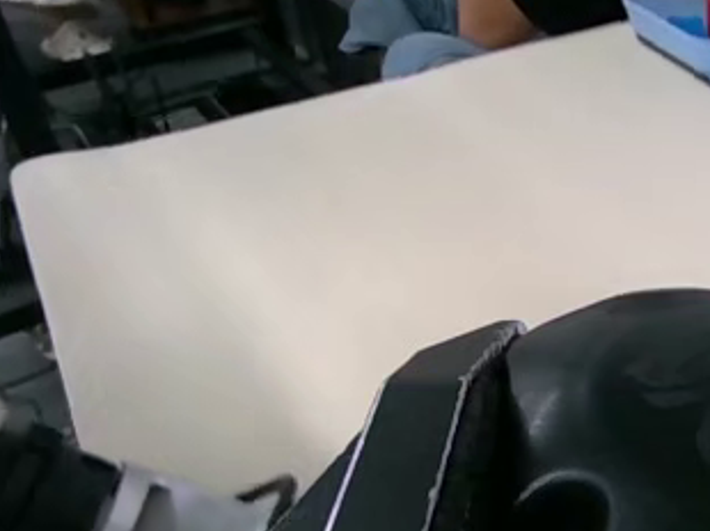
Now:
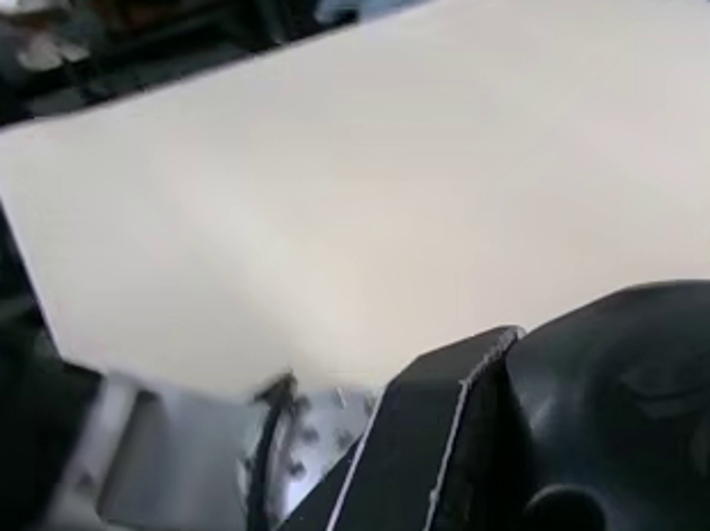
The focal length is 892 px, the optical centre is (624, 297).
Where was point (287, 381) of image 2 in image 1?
[290, 484]
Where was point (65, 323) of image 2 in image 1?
[77, 371]
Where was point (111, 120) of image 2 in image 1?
[136, 158]
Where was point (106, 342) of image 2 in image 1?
[115, 395]
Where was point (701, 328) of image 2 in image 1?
on the gripper
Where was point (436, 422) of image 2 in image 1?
on the gripper
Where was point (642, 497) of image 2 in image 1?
on the gripper
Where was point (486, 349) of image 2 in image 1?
on the gripper
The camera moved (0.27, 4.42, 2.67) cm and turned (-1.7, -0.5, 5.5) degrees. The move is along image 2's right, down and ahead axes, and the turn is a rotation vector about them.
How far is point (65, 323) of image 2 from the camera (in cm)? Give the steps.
Same point in image 1: (77, 371)
Lens distortion: too large to triangulate
Depth ≈ 49.1 cm
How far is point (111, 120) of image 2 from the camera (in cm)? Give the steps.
Same point in image 1: (136, 158)
Lens distortion: too large to triangulate
Depth ≈ 69.7 cm
